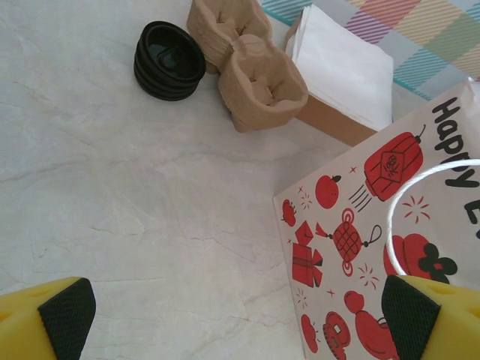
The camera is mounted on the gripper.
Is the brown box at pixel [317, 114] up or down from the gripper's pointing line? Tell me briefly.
Shift down.
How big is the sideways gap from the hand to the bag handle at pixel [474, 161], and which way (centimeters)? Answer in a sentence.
I need to move sideways to line up with the bag handle at pixel [474, 161], and the move is 14.5 cm to the right.
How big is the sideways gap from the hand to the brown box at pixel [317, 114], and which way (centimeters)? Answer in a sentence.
I need to move sideways to line up with the brown box at pixel [317, 114], and the move is 13.5 cm to the right.
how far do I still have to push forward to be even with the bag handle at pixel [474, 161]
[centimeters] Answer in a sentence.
To be level with the bag handle at pixel [474, 161], the gripper must still advance 9.7 cm.
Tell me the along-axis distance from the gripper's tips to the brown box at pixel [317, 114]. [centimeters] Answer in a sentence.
The fingertips would draw even with the brown box at pixel [317, 114] after a forward move of 41.4 cm.
